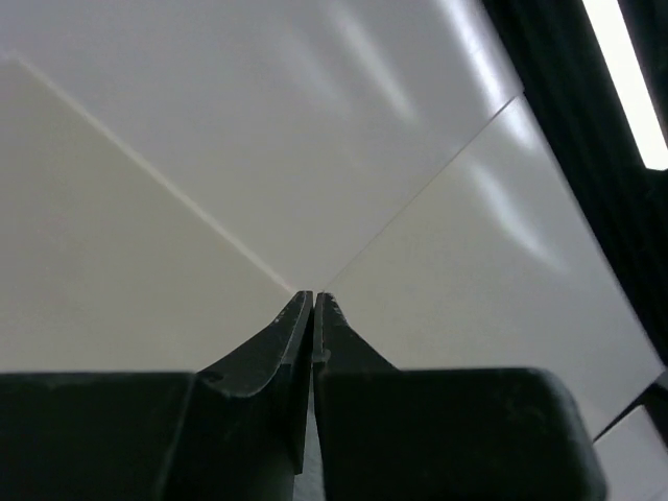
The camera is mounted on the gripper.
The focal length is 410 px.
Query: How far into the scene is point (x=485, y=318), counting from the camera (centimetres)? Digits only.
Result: 95.7
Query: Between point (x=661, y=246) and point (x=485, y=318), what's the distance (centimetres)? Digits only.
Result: 67.2
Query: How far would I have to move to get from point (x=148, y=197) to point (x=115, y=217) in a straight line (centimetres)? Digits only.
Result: 6.1
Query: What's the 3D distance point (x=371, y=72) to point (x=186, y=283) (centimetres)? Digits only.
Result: 50.3
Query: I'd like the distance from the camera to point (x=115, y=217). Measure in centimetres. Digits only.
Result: 65.1
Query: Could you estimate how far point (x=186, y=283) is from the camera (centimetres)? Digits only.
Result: 72.1
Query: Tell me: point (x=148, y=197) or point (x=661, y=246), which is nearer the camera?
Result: point (x=148, y=197)
